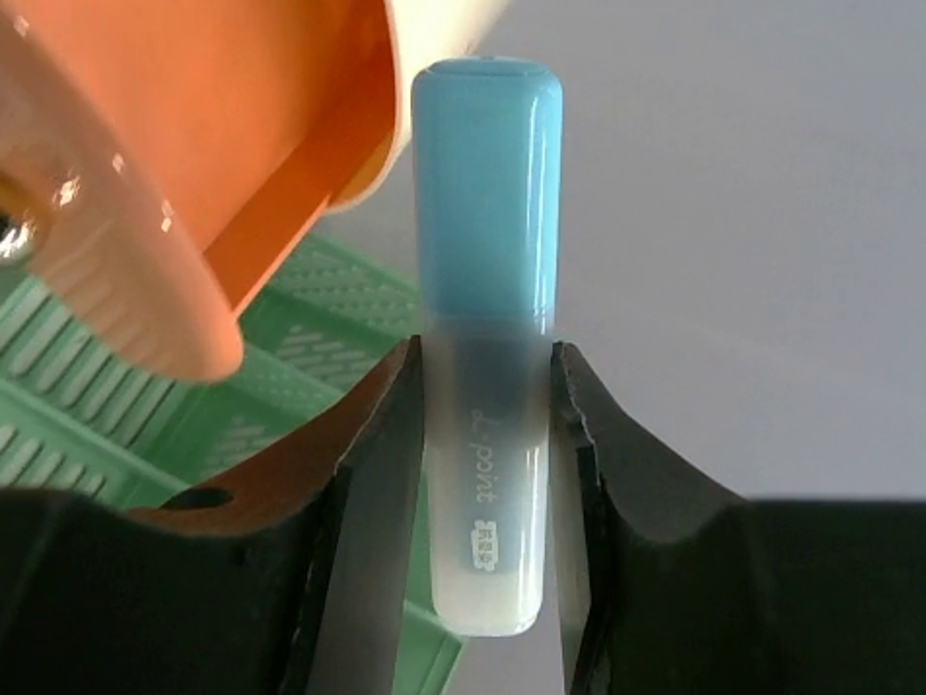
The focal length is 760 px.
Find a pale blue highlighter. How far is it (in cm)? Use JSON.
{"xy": [487, 115], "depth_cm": 11.4}
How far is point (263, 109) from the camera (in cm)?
27.8
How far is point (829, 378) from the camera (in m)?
0.526
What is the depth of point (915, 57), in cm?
55.9
